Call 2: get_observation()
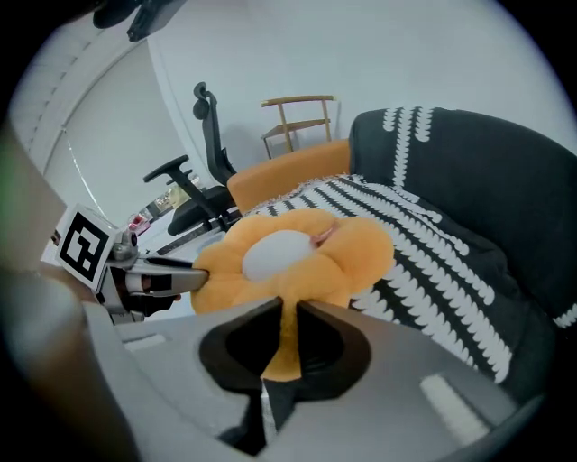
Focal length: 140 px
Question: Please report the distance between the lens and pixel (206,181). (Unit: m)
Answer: It's roughly 1.120m from the lens.

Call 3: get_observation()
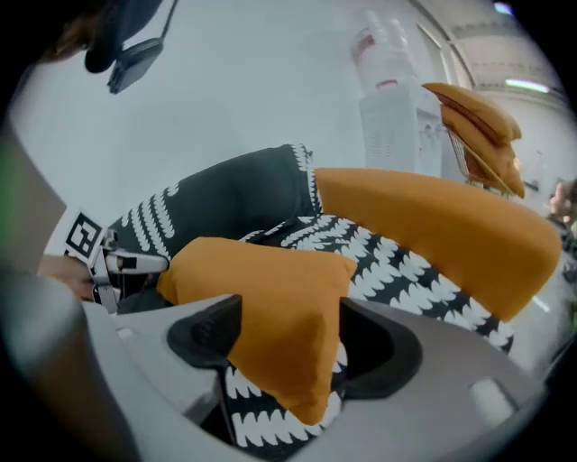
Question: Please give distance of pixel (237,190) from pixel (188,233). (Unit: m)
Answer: Just about 0.219m.

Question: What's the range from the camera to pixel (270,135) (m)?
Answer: I'd say 0.451m.

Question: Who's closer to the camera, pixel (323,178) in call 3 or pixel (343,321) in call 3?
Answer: pixel (343,321) in call 3

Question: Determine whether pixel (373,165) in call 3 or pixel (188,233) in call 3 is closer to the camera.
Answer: Looks like pixel (188,233) in call 3.

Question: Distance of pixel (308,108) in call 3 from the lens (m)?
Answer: Estimated at 0.441m.

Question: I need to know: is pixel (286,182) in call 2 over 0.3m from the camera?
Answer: Yes.

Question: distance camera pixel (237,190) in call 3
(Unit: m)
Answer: Looks like 0.418m.

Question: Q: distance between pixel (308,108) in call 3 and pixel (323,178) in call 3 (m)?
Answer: The distance is about 0.320m.

